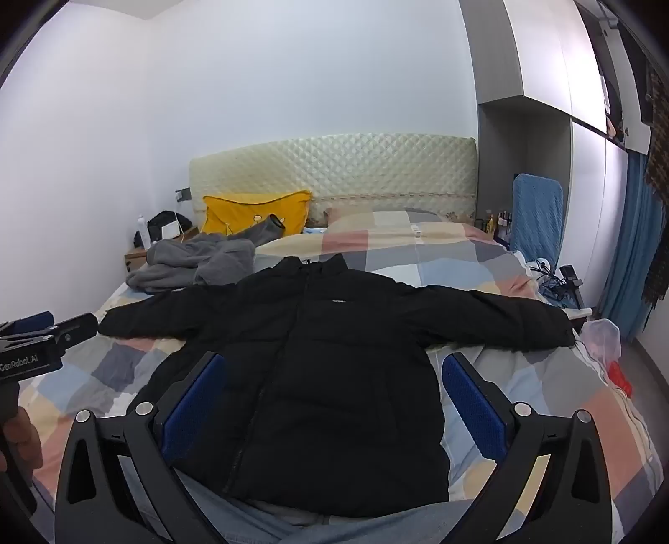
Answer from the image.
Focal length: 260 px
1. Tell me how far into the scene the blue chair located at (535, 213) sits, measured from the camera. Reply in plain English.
I'd estimate 89.8 centimeters.
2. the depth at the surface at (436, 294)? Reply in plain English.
59.3 centimeters, roughly.
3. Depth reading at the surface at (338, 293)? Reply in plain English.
The depth is 66.4 centimeters.
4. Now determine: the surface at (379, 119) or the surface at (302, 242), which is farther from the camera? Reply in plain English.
That would be the surface at (379, 119).
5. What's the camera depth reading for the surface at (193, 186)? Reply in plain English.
The surface at (193, 186) sits about 137.3 centimeters away.
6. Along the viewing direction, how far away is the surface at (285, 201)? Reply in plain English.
Roughly 126.7 centimeters from the viewpoint.
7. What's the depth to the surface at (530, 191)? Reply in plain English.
86.5 centimeters.
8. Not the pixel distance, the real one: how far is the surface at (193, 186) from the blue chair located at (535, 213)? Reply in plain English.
Looks like 190.5 centimeters.
